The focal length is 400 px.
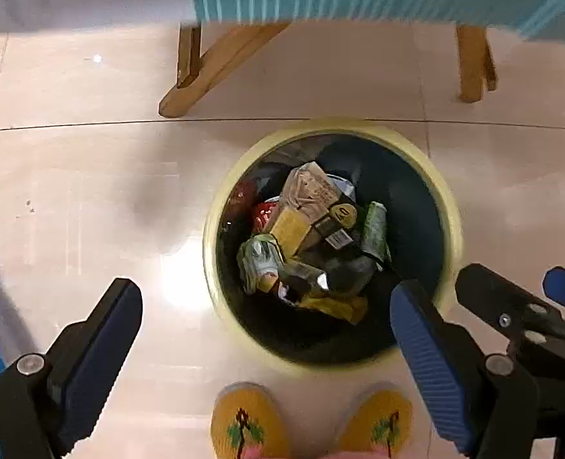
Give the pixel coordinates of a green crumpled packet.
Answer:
[257,257]

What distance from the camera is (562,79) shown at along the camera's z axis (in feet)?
1.941

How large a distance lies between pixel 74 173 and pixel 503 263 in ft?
2.215

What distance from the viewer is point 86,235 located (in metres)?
0.522

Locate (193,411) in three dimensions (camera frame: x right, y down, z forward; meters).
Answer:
(-0.125, 0.268, 0.525)

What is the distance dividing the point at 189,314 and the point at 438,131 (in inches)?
17.91

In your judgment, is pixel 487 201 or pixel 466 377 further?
pixel 487 201

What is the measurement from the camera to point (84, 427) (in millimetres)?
74

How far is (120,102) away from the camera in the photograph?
0.533 m

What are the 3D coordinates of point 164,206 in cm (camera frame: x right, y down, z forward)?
(-16.4, -3.0, 53.3)

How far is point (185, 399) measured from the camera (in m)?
0.524

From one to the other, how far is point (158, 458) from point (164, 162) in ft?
1.476

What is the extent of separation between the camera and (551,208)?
1.899 feet

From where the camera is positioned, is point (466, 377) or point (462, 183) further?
point (462, 183)

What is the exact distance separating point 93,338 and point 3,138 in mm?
608

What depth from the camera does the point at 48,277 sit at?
514 mm

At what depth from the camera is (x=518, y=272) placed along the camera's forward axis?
56.9 cm

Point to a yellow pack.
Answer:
(289,226)
